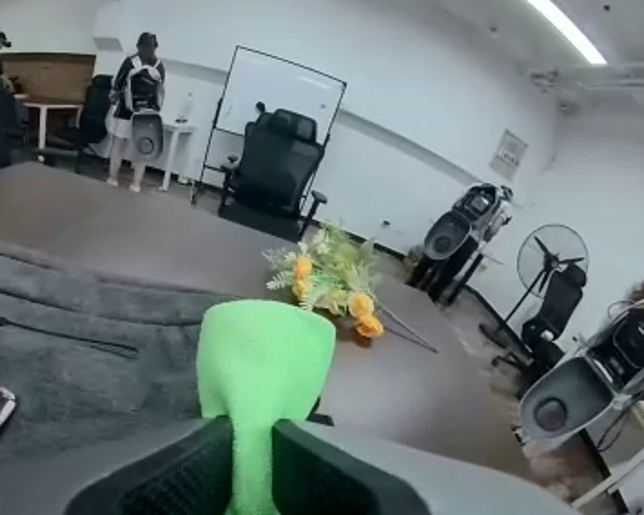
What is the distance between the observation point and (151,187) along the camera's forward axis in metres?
2.660

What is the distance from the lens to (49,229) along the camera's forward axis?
12.27 inches

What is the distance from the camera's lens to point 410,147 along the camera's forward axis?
3.275m

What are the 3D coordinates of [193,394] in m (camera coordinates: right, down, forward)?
(-0.075, 0.083, 0.140)

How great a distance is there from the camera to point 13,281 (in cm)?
15.5

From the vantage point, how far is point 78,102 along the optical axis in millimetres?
2410

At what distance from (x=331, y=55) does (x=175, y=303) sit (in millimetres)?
3409

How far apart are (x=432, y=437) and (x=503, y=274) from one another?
13.052ft

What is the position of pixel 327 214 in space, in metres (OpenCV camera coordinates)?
(0.075, -0.542, 3.535)

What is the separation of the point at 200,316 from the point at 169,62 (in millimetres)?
3714

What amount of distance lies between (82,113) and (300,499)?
4.065 meters

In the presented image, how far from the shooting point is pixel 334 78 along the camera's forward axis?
265.5 centimetres

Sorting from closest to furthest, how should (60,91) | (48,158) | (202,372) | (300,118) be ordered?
(202,372) → (48,158) → (300,118) → (60,91)

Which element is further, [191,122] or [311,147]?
[191,122]

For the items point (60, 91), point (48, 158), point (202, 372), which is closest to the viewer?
point (202, 372)

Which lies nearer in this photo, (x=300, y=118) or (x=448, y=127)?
(x=300, y=118)

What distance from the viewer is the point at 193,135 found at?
116.80 inches

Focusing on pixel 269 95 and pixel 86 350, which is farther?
pixel 269 95

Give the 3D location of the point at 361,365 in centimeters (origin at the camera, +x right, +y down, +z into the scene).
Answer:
(6.0, 15.0, 37.6)

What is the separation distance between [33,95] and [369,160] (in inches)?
182.43

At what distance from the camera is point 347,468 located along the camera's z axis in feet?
0.214

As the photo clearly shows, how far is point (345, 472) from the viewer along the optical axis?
64 millimetres

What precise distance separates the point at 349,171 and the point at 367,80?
1.051 m
